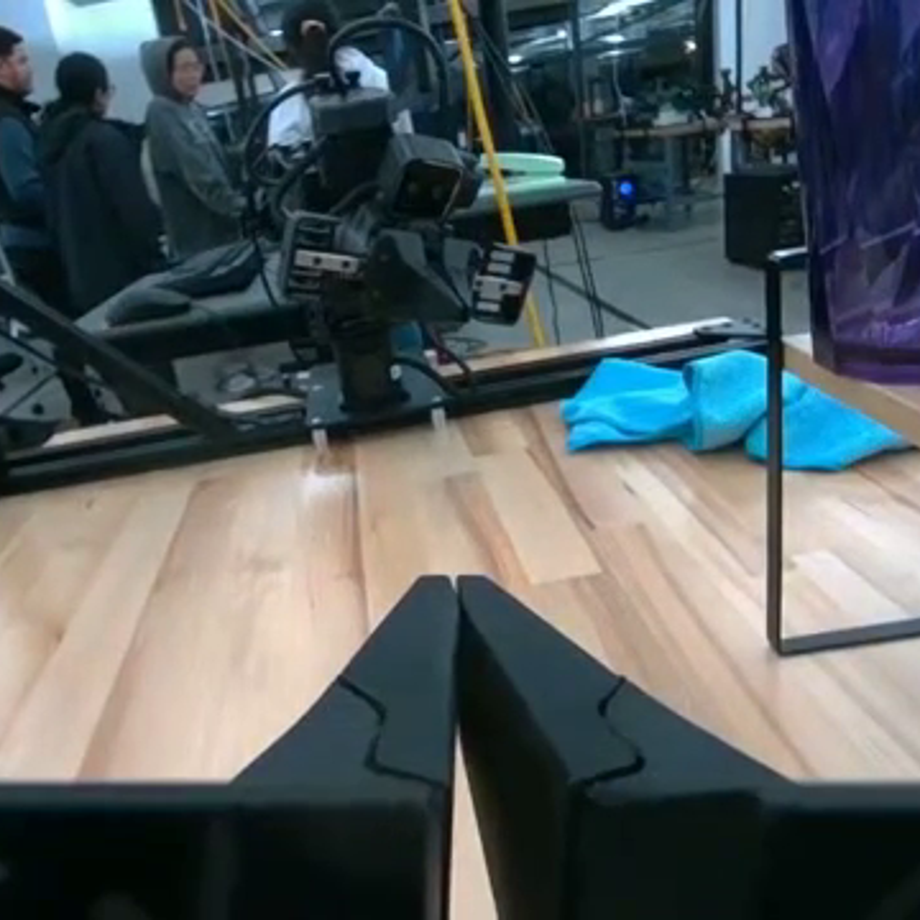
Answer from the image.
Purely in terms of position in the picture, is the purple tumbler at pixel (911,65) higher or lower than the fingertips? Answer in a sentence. The purple tumbler at pixel (911,65) is higher in the picture.
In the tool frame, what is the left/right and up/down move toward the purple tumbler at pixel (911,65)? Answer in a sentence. The gripper should go 13.4 cm to the right and 8.0 cm up.
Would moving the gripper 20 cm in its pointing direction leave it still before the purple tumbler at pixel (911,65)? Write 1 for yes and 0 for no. 0
